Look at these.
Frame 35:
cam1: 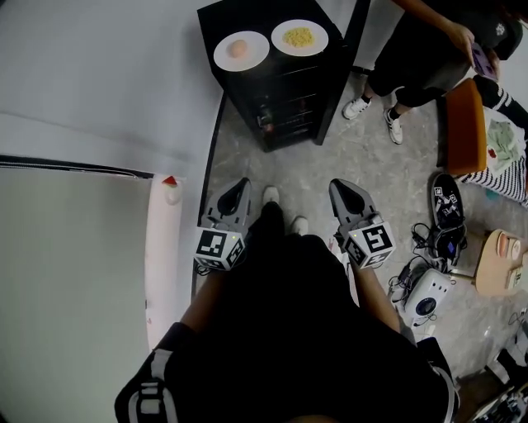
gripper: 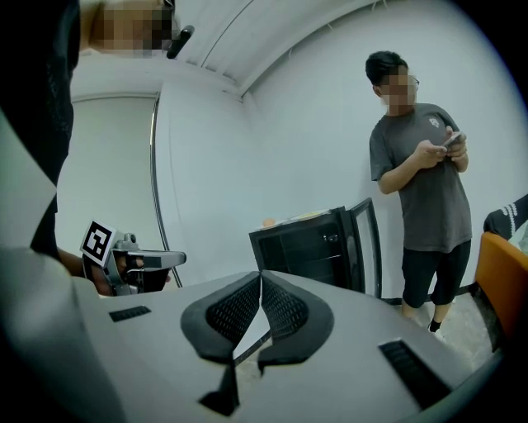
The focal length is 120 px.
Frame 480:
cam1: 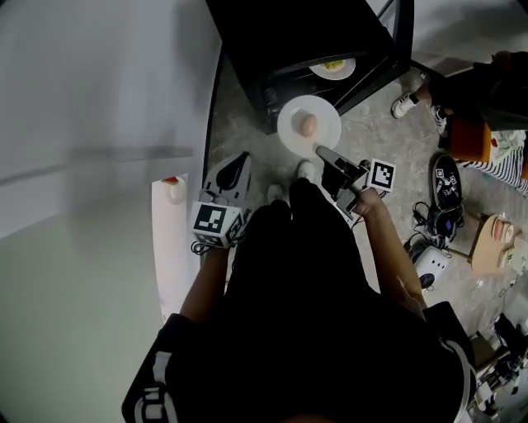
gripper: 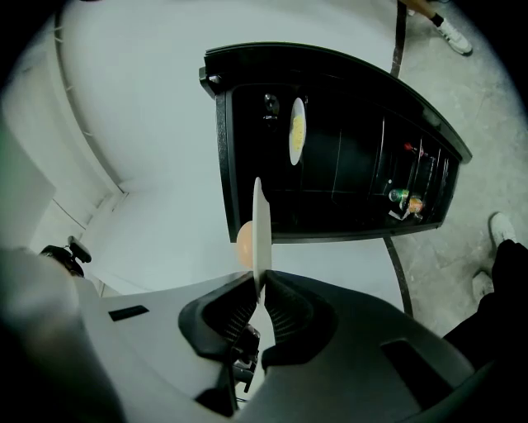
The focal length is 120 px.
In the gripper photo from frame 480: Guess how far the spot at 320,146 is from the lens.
about 49.2 centimetres
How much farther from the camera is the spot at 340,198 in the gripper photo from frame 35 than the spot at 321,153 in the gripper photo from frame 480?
48.3 centimetres
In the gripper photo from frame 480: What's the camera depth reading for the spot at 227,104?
about 19.3 centimetres
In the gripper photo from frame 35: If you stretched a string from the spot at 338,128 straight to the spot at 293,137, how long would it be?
about 46.8 centimetres
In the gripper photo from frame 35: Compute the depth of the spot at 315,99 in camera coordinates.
about 95.5 centimetres
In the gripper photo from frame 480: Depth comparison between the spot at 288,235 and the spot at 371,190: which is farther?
the spot at 371,190
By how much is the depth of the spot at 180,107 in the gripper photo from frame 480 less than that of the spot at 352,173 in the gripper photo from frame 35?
26.3 centimetres
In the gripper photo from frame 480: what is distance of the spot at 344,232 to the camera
about 32.2 centimetres
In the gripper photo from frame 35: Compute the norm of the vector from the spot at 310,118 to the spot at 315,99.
about 22.2 centimetres
